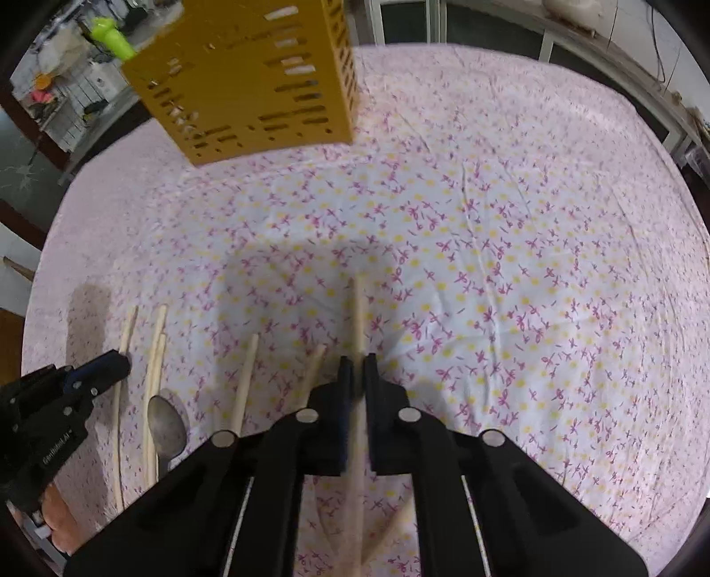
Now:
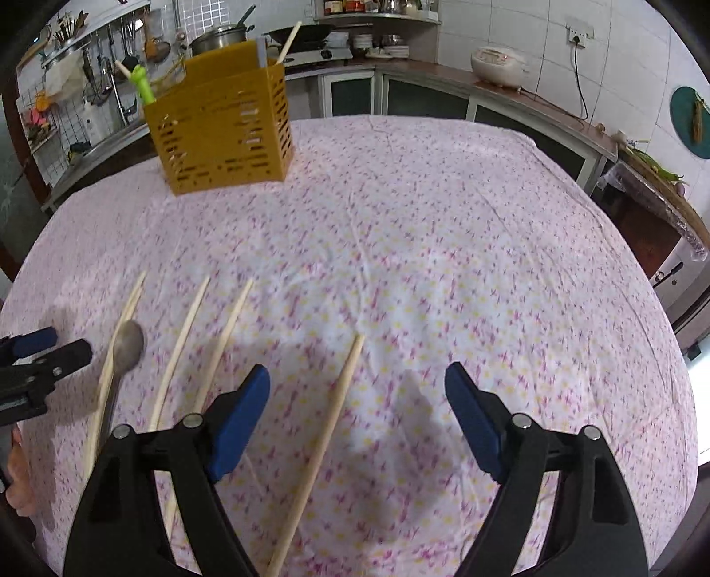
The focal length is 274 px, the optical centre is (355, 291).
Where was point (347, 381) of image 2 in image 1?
hidden
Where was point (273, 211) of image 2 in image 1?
[345, 205]
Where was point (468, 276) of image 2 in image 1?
[608, 351]
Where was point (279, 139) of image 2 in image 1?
[344, 82]
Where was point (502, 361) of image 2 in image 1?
[607, 458]
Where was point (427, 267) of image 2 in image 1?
[570, 336]
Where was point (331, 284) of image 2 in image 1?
[450, 363]
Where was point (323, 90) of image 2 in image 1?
[371, 13]
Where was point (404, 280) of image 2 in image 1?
[544, 361]
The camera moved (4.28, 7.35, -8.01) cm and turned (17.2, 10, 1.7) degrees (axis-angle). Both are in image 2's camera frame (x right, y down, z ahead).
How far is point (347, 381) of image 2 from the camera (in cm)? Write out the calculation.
Same point in image 1: hidden, so can't triangulate
Estimated depth ~ 15.0 cm
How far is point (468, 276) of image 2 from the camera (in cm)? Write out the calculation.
Same point in image 1: (608, 351)
Lens distortion: too large to triangulate
Estimated depth ~ 19.5 cm
